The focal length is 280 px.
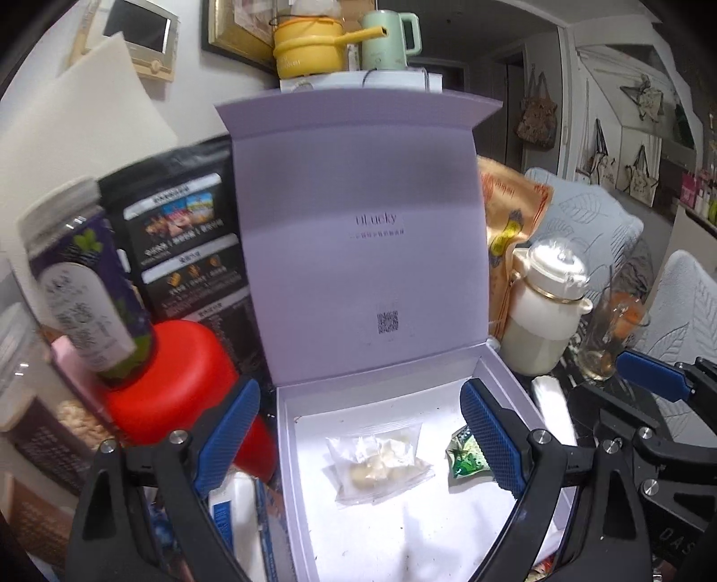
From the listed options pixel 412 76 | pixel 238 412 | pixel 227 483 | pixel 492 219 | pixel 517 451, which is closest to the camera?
pixel 517 451

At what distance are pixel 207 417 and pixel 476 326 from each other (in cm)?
25.6

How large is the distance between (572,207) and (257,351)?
2.460 ft

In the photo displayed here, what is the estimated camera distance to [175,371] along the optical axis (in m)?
0.135

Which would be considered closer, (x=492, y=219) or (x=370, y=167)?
(x=370, y=167)

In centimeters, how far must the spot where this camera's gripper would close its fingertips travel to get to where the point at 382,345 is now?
12.1

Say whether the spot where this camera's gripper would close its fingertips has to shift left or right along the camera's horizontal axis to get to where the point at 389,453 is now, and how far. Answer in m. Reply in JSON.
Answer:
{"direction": "right", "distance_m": 0.028}

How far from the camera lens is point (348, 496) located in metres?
0.201

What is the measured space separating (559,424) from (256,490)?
0.290 meters

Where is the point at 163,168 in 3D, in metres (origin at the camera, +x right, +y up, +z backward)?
(-0.154, 0.108, -0.160)

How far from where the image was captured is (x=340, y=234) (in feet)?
0.719

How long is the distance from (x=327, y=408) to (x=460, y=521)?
0.578 ft

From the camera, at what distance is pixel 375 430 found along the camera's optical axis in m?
0.255

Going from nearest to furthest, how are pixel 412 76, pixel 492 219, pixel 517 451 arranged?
pixel 517 451
pixel 492 219
pixel 412 76

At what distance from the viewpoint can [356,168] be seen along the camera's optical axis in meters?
0.208

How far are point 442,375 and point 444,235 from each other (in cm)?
14.7

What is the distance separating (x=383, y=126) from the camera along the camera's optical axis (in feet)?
0.665

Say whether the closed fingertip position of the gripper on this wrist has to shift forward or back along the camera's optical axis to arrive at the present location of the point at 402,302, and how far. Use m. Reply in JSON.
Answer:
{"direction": "forward", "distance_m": 0.112}

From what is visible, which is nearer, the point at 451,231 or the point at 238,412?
the point at 238,412

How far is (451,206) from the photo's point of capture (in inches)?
9.10

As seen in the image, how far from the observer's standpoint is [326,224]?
8.47 inches

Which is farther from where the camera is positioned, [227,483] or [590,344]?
[590,344]

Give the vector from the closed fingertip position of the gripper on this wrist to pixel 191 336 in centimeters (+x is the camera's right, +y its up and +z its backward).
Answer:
(-11.0, 1.2, -2.9)

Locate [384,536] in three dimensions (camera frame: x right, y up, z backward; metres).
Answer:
(0.023, -0.196, -0.167)

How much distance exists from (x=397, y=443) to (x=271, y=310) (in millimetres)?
158

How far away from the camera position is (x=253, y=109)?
0.151m

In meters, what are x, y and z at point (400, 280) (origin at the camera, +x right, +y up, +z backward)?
(0.038, 0.020, -0.237)
